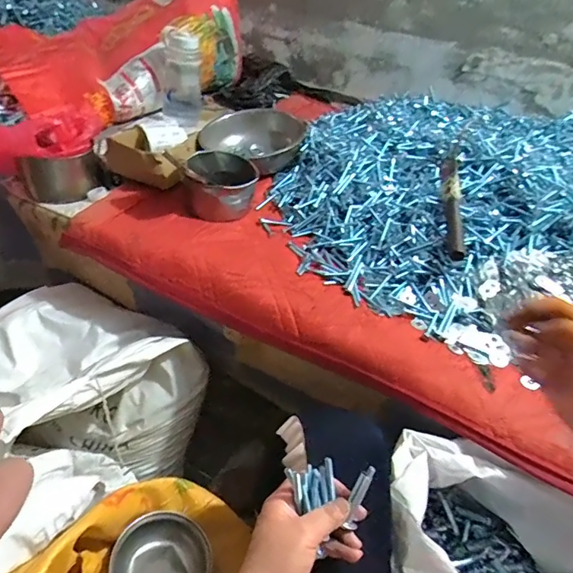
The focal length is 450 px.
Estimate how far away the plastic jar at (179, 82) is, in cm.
110.0
